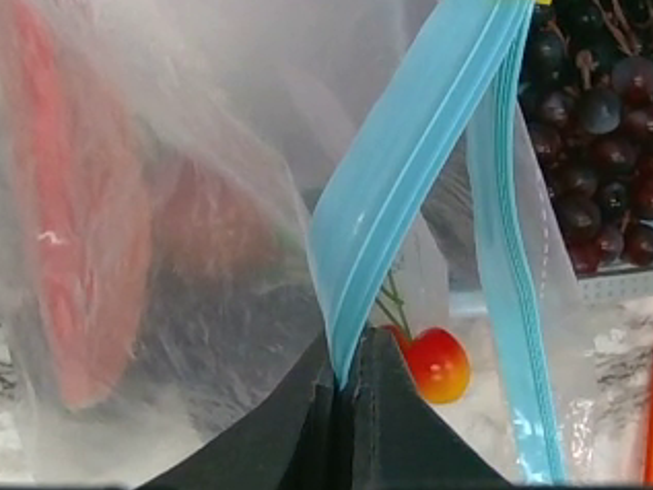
Prompt: What's the camera's distance to point (594, 145)?
Response: approx. 35.6 centimetres

Prompt: How far does the camera sit from point (25, 215)?
Response: approx. 30.5 centimetres

Prompt: How far from the camera would you say point (567, 215) is?
Response: approx. 34.7 centimetres

Prompt: What distance separates point (606, 351) from the camera?
Response: approx. 43.7 centimetres

Prompt: Point (89, 449) or point (71, 40): which one is nearer the camera?
Response: point (71, 40)

Prompt: Depth estimate for point (5, 336), please.
Response: approx. 33.7 centimetres

